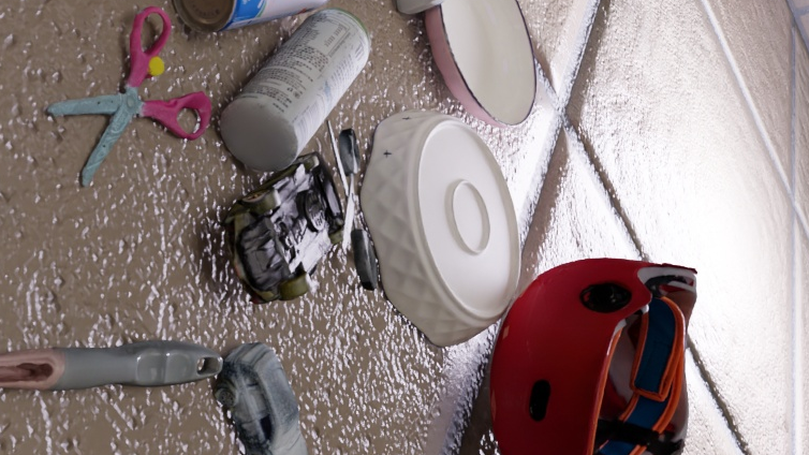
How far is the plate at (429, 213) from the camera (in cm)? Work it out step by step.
Edge pixels: (409, 110), (465, 341)
Physical span across the view: about 20.2 cm
Apparent span = sqrt((465 - 409)^2 + (341 - 110)^2) = 238 px
Focal length: about 980 px
Depth = focal length * physical span / apparent span = 980 * 20.2 / 238 = 83.2 cm
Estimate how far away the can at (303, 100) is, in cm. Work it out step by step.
Edge pixels: (359, 20), (236, 160)
Physical span across the view: about 13.3 cm
Apparent span = sqrt((359 - 236)^2 + (160 - 20)^2) = 186 px
Depth = focal length * physical span / apparent span = 980 * 13.3 / 186 = 70.1 cm
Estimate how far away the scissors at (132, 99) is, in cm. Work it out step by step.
Edge pixels: (81, 170), (212, 108)
Physical span across the view: about 8.9 cm
Apparent span = sqrt((212 - 81)^2 + (170 - 108)^2) = 145 px
Depth = focal length * physical span / apparent span = 980 * 8.9 / 145 = 60.2 cm
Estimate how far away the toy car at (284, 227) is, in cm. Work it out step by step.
Edge pixels: (235, 271), (341, 198)
Physical span across the view: about 8.7 cm
Apparent span = sqrt((341 - 235)^2 + (271 - 198)^2) = 129 px
Depth = focal length * physical span / apparent span = 980 * 8.7 / 129 = 66.1 cm
